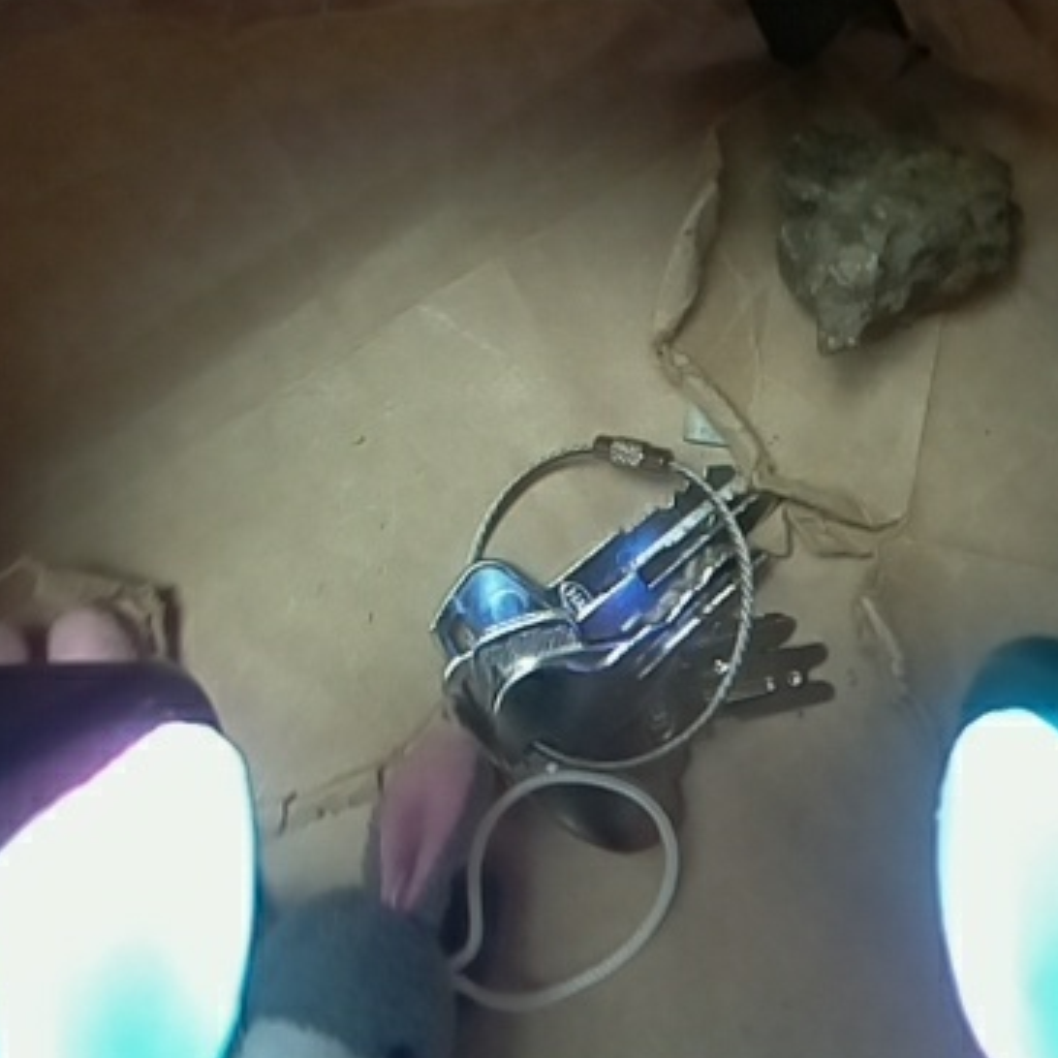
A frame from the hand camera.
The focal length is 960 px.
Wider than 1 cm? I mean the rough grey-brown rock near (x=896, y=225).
Yes.
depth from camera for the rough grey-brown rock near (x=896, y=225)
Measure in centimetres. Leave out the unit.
13.0
